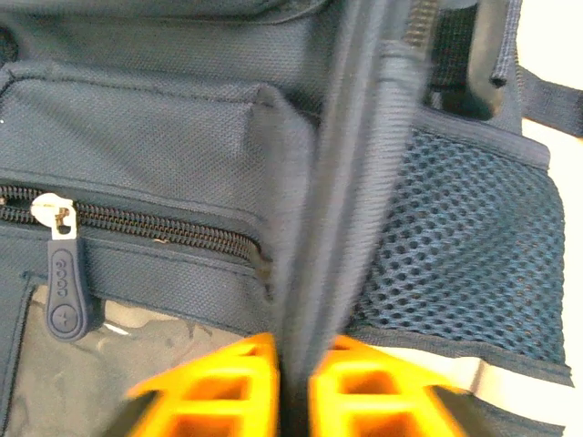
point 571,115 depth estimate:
18 centimeters.
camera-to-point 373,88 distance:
8 centimeters.
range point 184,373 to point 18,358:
16 centimeters.
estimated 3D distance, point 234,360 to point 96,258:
12 centimeters.
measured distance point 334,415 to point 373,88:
7 centimeters.
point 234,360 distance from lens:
7 centimeters.
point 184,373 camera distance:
7 centimeters.
